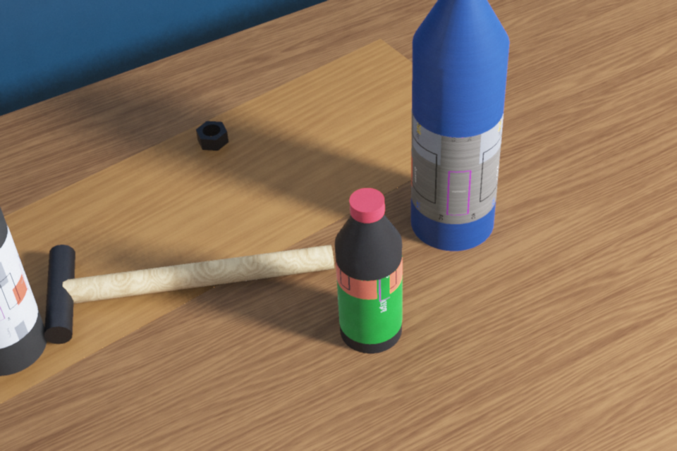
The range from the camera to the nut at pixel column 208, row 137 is 1246 mm.
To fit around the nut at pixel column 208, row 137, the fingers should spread 35 mm.
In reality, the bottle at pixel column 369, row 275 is 58 mm wide.
